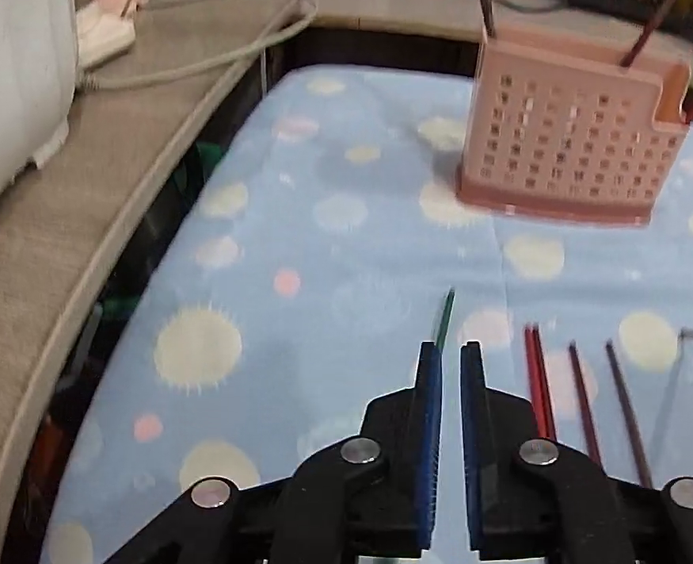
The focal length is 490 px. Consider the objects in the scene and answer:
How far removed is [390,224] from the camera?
0.386 meters

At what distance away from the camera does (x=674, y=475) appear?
23.6cm

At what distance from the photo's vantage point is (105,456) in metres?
0.262

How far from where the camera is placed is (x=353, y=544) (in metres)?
0.068

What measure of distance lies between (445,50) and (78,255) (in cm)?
58.7

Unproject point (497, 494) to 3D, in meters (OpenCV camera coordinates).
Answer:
(0.023, 0.036, 0.073)

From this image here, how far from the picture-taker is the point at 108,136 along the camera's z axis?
1.187 feet

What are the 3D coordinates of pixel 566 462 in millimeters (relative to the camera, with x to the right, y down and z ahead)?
(35, 31, 72)

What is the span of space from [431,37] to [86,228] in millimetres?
547

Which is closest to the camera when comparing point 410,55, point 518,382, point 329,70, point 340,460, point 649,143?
point 340,460

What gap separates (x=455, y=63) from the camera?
0.669 m

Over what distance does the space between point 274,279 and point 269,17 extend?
364mm

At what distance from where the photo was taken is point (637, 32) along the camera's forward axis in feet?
2.185

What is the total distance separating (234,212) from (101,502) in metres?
0.248

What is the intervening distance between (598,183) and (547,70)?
11.4 centimetres

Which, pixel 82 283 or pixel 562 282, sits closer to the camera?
pixel 82 283

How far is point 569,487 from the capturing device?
67 mm

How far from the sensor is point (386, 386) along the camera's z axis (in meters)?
0.295

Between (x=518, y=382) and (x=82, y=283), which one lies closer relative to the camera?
(x=82, y=283)

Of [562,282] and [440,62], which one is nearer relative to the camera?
[562,282]

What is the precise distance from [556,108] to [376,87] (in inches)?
10.65

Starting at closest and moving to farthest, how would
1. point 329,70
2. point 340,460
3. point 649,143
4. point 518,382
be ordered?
point 340,460 < point 518,382 < point 649,143 < point 329,70

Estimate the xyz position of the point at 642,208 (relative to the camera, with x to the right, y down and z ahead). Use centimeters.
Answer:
(26.2, -6.2, 37.2)
